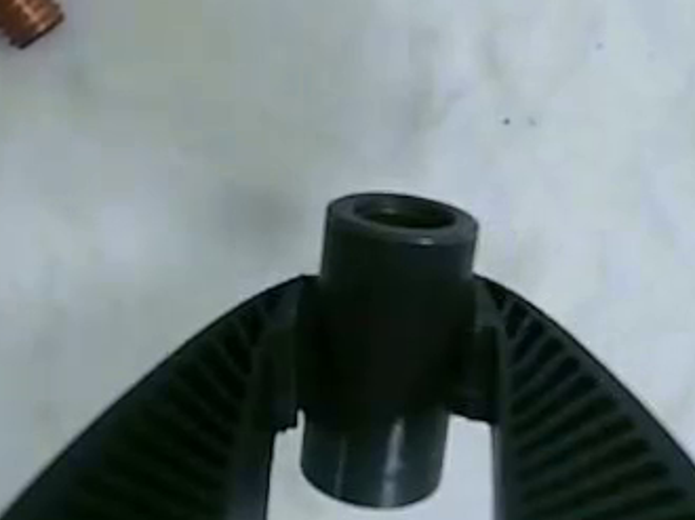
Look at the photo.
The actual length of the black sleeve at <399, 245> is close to 1.6 inches.
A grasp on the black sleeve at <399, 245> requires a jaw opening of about 0.8 inches.
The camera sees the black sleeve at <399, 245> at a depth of 4.6 inches.
